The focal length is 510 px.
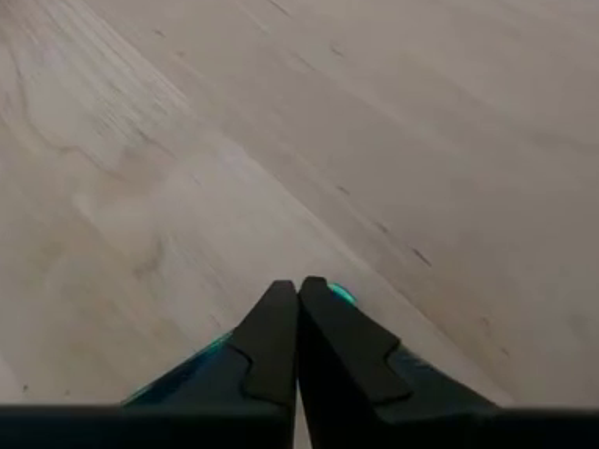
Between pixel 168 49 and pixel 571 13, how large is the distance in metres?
0.111

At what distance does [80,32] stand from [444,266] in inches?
5.37

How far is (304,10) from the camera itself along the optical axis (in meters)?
0.147

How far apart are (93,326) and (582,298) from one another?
0.127 meters

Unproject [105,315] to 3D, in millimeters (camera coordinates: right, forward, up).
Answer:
(-57, 143, -26)

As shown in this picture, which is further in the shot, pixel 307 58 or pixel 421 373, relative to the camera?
pixel 307 58

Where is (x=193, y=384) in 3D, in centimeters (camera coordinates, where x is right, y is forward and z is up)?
(-1.3, 6.1, -2.0)

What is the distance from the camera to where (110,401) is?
138mm

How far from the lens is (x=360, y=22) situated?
14.3 centimetres

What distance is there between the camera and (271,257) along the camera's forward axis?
5.37 inches

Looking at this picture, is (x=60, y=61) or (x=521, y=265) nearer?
(x=521, y=265)

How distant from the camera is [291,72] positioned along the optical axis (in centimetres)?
14.4

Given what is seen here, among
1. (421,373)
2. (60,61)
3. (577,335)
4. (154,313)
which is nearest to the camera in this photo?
(421,373)

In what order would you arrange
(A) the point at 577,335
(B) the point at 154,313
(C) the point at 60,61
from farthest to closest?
(C) the point at 60,61 → (B) the point at 154,313 → (A) the point at 577,335

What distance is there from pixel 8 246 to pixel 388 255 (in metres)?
0.118

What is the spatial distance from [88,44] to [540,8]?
0.134 metres

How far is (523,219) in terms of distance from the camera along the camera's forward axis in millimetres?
126

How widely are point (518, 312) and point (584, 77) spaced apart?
59 millimetres

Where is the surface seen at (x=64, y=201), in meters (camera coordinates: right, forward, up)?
(-0.074, 0.152, 0.007)

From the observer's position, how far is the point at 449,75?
13.5 centimetres

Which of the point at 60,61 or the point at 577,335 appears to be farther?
the point at 60,61

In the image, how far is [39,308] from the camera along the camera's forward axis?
14.7 centimetres

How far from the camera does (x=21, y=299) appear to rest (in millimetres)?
149
